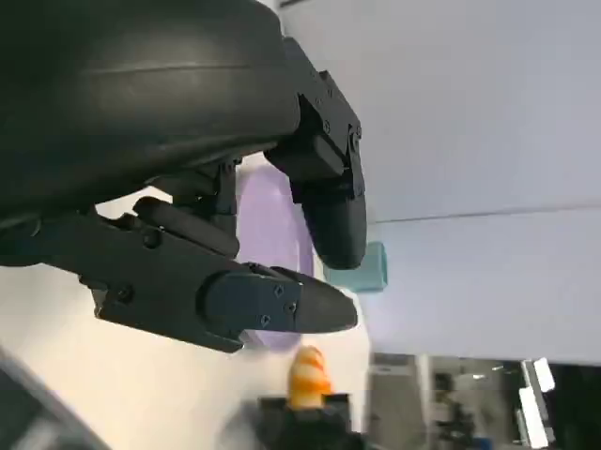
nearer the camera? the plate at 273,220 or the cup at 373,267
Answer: The plate
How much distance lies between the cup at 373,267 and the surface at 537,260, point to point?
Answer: Approximately 308 millimeters
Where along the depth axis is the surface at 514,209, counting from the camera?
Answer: Approximately 611 millimeters
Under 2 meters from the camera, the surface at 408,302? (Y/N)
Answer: Y
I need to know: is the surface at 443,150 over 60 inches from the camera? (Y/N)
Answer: N
